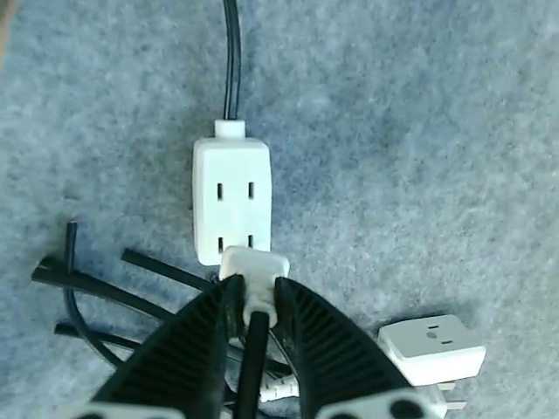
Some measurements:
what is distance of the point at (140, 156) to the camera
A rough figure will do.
about 6 inches
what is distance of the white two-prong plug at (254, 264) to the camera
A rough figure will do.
about 5 inches
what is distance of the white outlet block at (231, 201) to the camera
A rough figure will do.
about 6 inches
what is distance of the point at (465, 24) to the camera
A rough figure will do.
about 7 inches
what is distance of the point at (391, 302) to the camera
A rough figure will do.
about 8 inches
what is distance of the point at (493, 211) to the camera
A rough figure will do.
about 8 inches
